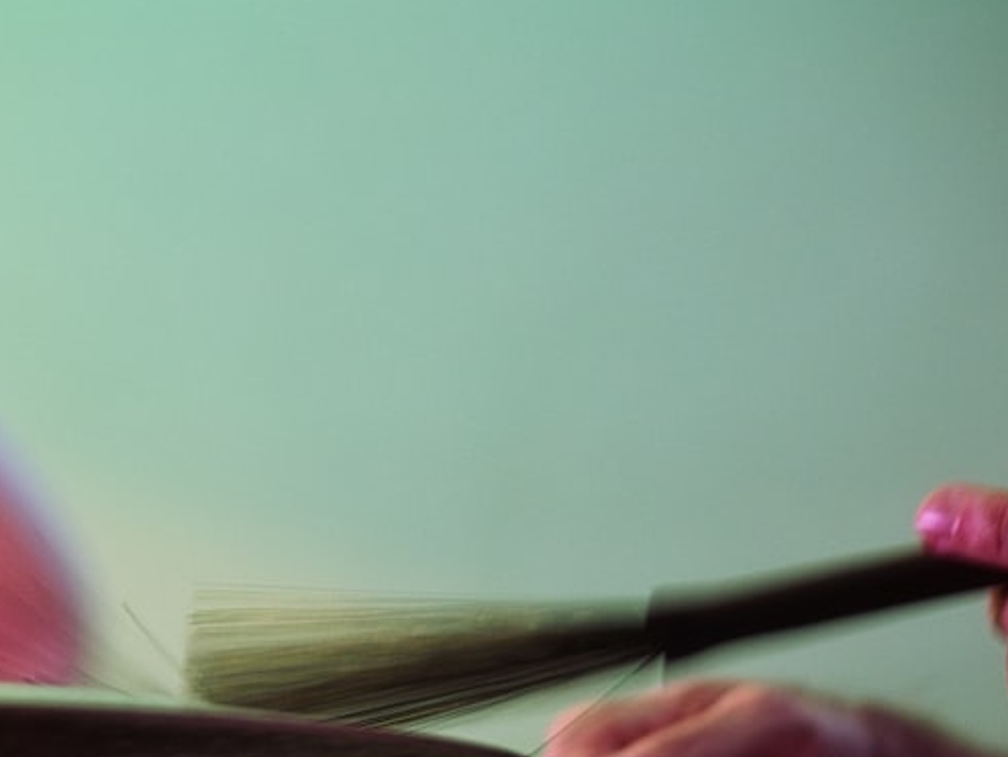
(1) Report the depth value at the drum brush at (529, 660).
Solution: 106.4 centimeters.
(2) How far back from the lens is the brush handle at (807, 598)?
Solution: 101.5 centimeters.
